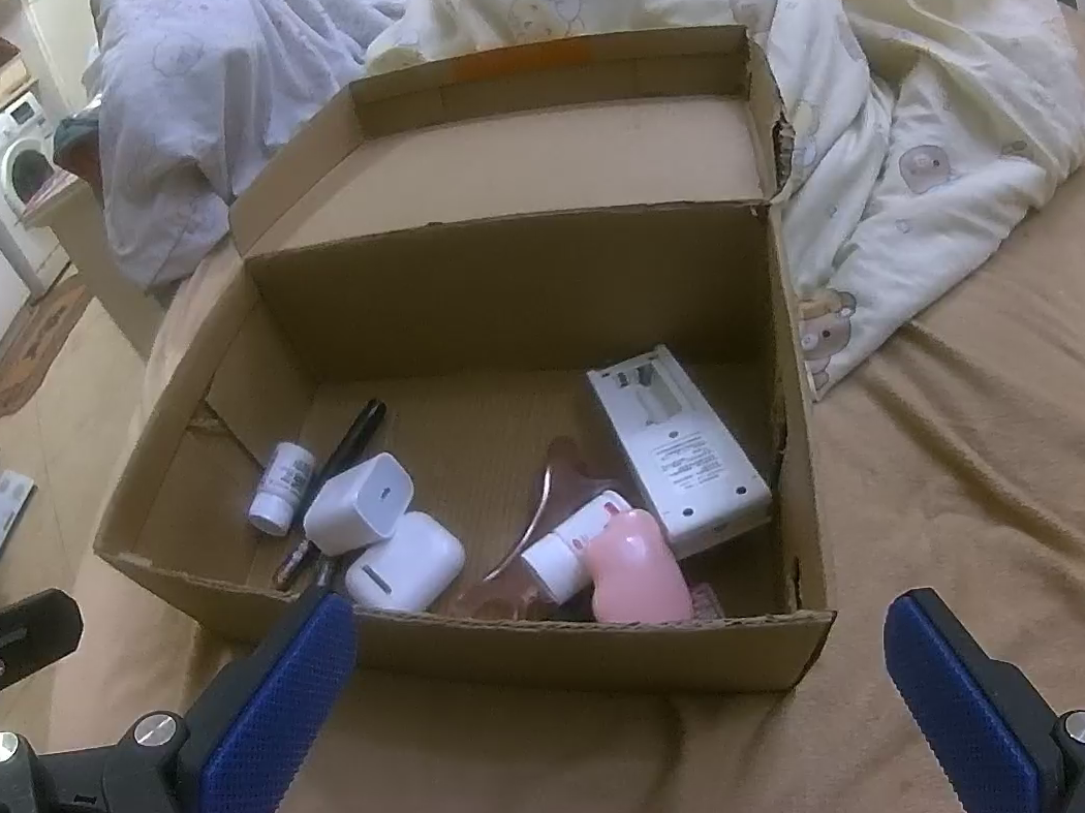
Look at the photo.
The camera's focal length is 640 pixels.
(1) If the open cardboard box near (526, 654) were picked up and set down at the small white bottle, which way would it have moved across the image: left or right?
Solution: left
(2) If the camera stays put, does the white charger cube near (361, 499) need to go right or left to end up horizontally centred?
Solution: right
(3) Is the white remote too wide to fit between gripper fingers opened all the way to 0.03 m? Write 1 for yes and 0 for no.
Solution: 1
(4) For a robot that picked up the small white bottle, which way would it carry it to reach the white remote, left or right in the frame?
Solution: right
(5) If the robot picked up the open cardboard box near (526, 654) and carried it to the small white bottle, would that object end up farther from the camera or closer to it than where it started?
Solution: farther
(6) In the camera image, is the open cardboard box near (526, 654) up or down from the white charger cube near (361, 499)?
Solution: down
